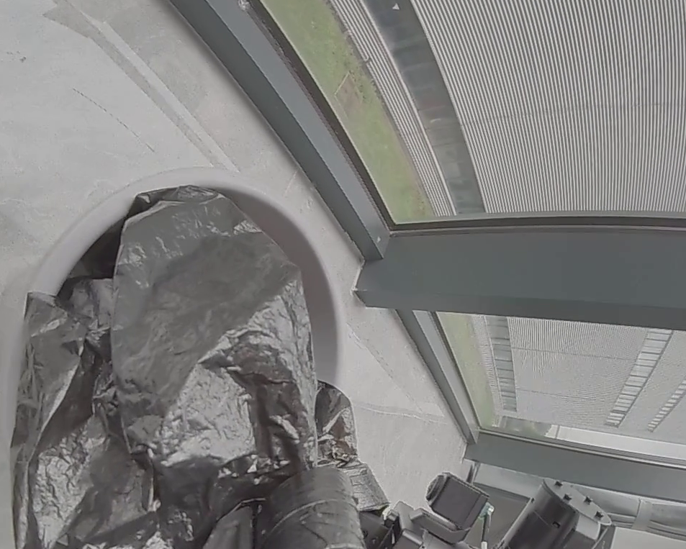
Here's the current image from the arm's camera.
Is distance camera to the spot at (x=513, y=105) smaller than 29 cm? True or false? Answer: false
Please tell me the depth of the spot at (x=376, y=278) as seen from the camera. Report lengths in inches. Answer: 30.0 in
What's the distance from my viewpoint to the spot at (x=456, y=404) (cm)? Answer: 141.8 cm
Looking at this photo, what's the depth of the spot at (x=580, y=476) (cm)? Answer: 156.4 cm
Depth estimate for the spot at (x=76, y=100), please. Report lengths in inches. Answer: 12.1 in
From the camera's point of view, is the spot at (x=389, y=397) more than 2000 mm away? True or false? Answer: false
